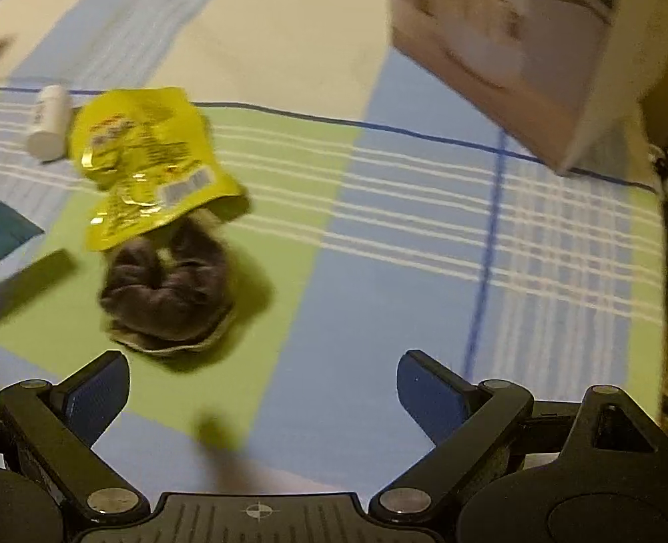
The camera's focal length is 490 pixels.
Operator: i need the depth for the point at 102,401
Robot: approximately 10.4 cm
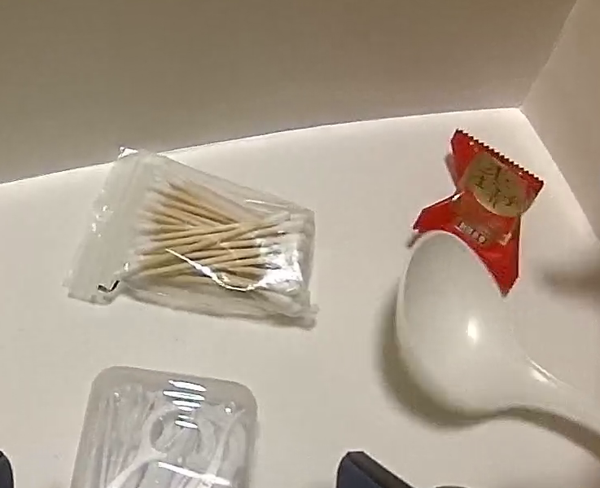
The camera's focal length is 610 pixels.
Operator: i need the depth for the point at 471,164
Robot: approximately 26.6 cm
